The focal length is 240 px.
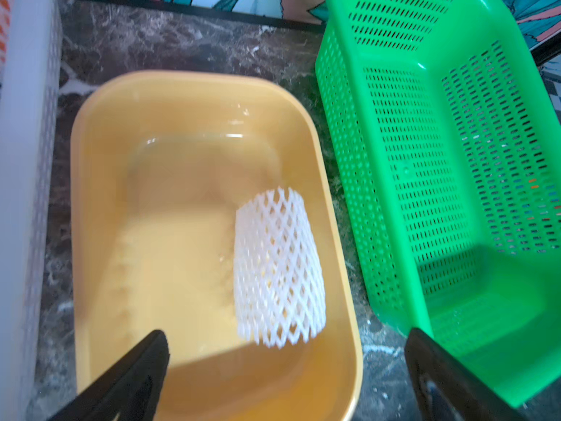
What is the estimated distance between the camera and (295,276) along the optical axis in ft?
0.583

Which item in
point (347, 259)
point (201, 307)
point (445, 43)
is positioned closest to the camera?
point (201, 307)

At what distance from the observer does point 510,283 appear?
11.47 inches

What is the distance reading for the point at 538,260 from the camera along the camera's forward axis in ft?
0.916

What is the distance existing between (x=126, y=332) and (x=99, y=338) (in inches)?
1.69

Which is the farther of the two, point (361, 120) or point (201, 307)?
point (201, 307)

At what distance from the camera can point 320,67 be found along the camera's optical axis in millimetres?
267

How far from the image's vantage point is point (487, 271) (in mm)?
314

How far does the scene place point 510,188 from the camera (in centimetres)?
29.6

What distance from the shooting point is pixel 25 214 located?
0.326 feet

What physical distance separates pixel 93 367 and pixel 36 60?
140 mm

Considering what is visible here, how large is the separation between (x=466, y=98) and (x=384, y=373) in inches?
13.32

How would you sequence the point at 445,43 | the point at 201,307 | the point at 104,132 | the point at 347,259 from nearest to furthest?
the point at 104,132 < the point at 201,307 < the point at 347,259 < the point at 445,43

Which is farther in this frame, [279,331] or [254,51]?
[254,51]

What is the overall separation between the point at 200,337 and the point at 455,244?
0.310 meters

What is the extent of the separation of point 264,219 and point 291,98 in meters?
0.096

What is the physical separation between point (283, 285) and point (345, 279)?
47 mm

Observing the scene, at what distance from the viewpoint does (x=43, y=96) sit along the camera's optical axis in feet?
0.362

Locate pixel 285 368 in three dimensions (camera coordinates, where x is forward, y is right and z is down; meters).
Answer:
(0.214, 0.004, 0.127)

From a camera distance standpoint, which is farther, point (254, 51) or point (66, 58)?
point (254, 51)

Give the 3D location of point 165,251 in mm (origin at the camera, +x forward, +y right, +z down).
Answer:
(203, -94, 31)

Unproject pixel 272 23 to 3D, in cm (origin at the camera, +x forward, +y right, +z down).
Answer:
(29.6, -1.0, -21.7)

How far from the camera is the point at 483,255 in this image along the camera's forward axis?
1.047 feet
